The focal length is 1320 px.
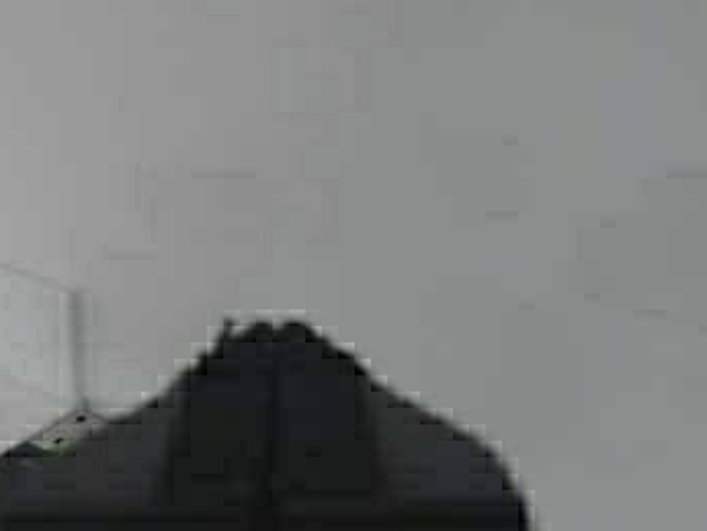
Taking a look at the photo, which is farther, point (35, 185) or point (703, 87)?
point (35, 185)

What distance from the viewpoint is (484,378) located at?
0.78 m

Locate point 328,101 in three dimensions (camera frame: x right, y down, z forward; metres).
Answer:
(-0.014, -0.096, 0.769)

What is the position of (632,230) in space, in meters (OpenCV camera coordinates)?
(0.146, -0.018, 0.694)

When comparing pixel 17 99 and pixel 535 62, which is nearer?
pixel 535 62

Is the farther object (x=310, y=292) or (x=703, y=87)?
(x=310, y=292)

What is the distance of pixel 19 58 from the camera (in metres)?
0.90

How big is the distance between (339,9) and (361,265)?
0.509ft

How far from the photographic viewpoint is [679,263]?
68.6cm

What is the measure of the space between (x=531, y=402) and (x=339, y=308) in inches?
5.32

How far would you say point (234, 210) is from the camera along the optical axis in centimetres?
83.7

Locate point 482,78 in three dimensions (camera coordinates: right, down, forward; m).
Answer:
(0.069, -0.100, 0.710)

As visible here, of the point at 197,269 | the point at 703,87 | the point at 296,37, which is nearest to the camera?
the point at 703,87

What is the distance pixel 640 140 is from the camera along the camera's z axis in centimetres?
67.3

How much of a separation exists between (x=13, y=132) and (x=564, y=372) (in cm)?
42.9

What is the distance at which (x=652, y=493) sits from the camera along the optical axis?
29.27 inches

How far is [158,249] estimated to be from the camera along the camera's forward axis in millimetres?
886

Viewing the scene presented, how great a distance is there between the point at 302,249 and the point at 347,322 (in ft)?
0.18

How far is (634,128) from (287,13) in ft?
0.71

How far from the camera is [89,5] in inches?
33.28

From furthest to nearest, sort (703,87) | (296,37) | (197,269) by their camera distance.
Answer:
(197,269) > (296,37) > (703,87)

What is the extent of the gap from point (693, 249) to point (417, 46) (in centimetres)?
18.5

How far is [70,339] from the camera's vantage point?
0.96 m
